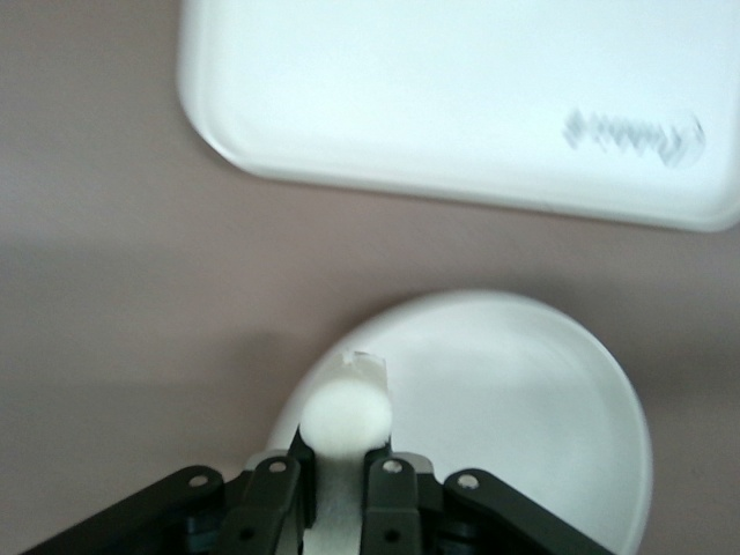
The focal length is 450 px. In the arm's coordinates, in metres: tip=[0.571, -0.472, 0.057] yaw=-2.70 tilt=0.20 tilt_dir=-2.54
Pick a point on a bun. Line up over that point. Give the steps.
Bun: pixel (346, 416)
Spot straight below the gripper: (345, 451)
Error right in the image: about -0.004 m
Error up in the image: about 0.027 m
Image right, in the arm's axes = (cos(yaw), sin(yaw)) = (cos(-2.70), sin(-2.70)) = (-0.904, -0.427)
Image up, in the arm's axes = (-sin(yaw), cos(yaw)) = (0.427, -0.904)
Move = error right * image right + error up * image up = -0.004 * (-0.904, -0.427) + 0.027 * (0.427, -0.904) = (0.015, -0.023) m
New position = tip + move = (0.571, -0.472) + (0.015, -0.023) = (0.586, -0.495) m
Length of the move = sqrt(0.015^2 + (-0.023)^2) = 0.027 m
Lined up before moving (within 0.02 m)? 0.027 >= 0.02, so no
